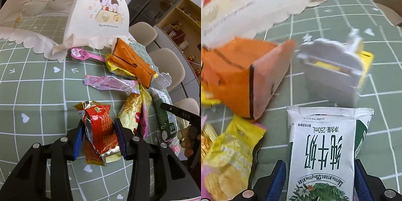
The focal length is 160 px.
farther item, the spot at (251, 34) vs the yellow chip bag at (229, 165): the spot at (251, 34)
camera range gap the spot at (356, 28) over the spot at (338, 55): 12.0 cm
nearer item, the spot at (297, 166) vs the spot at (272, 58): the spot at (297, 166)
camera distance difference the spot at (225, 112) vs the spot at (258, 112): 4.0 cm
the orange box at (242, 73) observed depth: 14.7 cm
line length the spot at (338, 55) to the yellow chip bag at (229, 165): 14.3 cm
